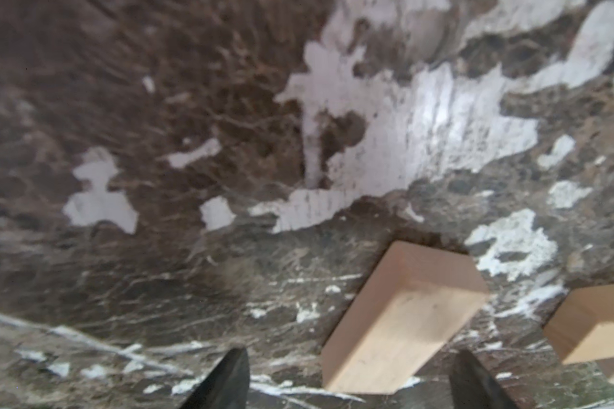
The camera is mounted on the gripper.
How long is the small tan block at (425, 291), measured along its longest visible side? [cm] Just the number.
6.0

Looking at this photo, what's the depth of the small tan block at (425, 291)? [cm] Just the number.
8.3

